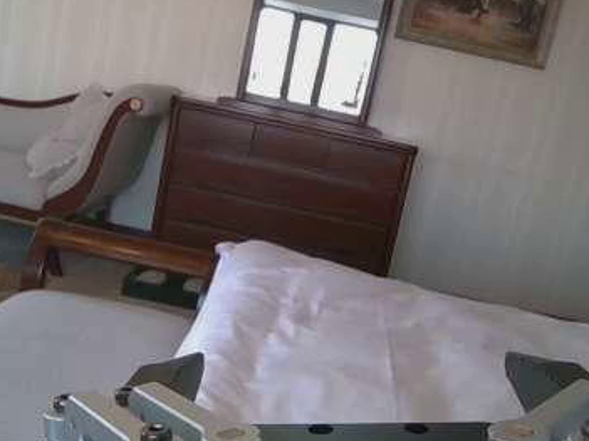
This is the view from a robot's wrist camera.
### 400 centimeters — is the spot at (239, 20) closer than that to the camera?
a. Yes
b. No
a

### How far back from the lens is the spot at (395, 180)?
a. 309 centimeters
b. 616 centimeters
a

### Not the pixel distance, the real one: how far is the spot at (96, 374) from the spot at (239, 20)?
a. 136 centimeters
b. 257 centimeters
b

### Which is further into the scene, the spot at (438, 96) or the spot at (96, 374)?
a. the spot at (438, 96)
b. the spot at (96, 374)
a

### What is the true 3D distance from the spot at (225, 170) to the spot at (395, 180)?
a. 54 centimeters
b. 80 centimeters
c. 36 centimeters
b

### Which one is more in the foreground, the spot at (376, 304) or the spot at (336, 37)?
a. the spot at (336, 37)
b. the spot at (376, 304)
b

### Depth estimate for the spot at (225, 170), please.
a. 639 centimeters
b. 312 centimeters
b

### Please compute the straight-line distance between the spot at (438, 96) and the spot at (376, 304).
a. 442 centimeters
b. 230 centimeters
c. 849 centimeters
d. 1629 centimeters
b

